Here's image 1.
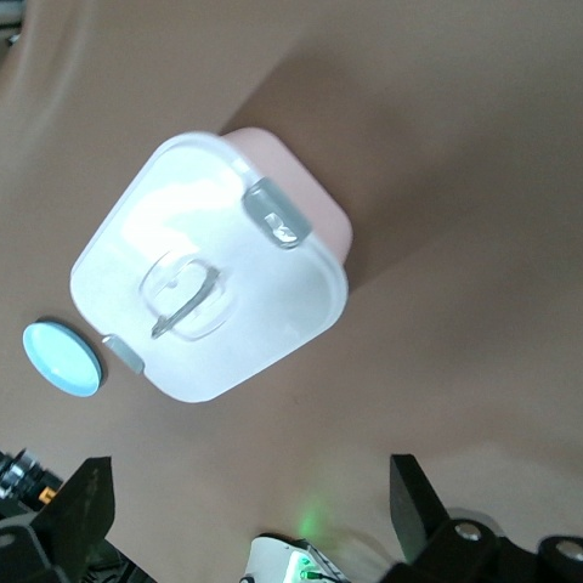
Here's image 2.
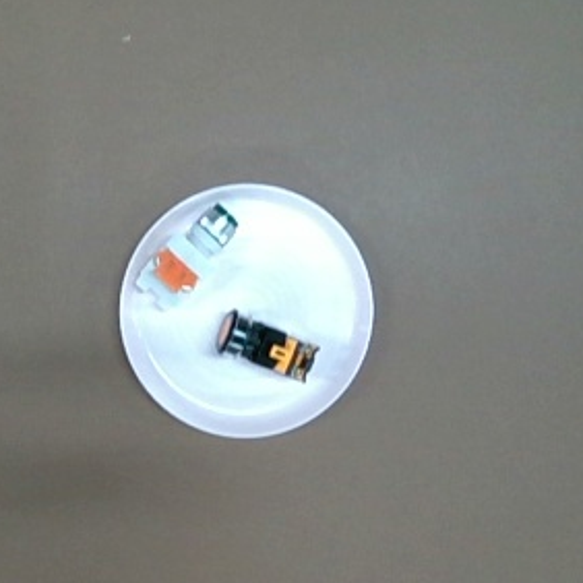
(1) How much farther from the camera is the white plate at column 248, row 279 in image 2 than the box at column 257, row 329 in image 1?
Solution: 0.089 metres
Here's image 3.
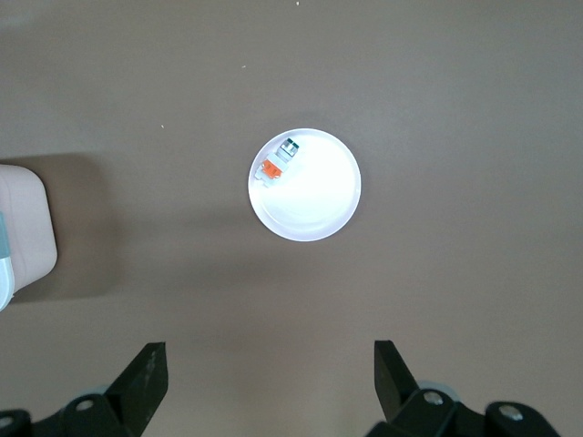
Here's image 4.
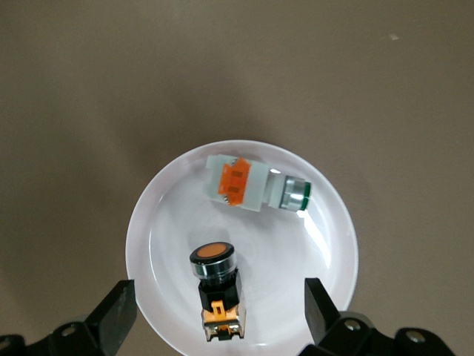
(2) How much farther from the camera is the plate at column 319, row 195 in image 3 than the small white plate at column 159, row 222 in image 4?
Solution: 0.348 metres
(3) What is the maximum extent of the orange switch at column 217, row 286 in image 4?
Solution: roughly 0.072 metres
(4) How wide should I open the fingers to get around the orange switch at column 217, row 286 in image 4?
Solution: roughly 0.032 metres
